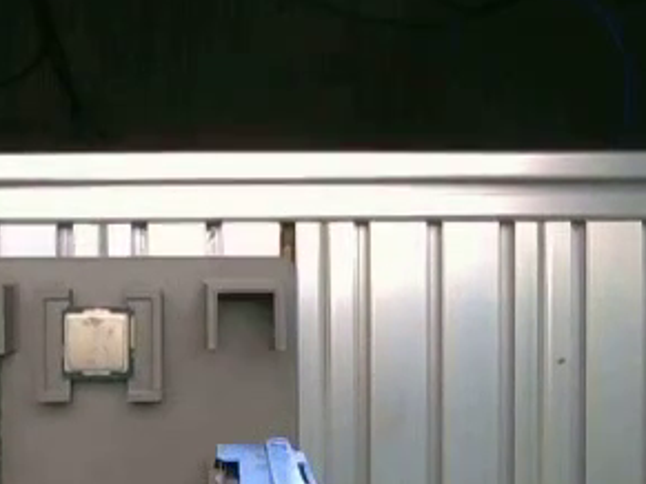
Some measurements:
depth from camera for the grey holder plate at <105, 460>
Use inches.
In this image, the depth of the grey holder plate at <105, 460> is roughly 17.6 in.

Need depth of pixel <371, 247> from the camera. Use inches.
The estimated depth of pixel <371, 247> from the camera is 19.0 in.

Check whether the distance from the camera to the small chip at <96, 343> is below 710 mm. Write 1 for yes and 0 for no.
1

